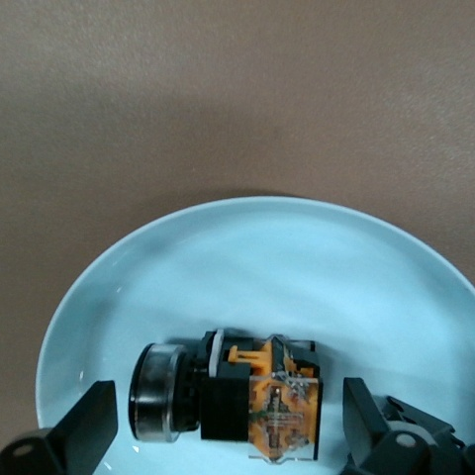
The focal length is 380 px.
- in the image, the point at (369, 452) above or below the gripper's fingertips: below
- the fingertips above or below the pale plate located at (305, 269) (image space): below
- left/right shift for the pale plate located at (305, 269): right 29 millimetres
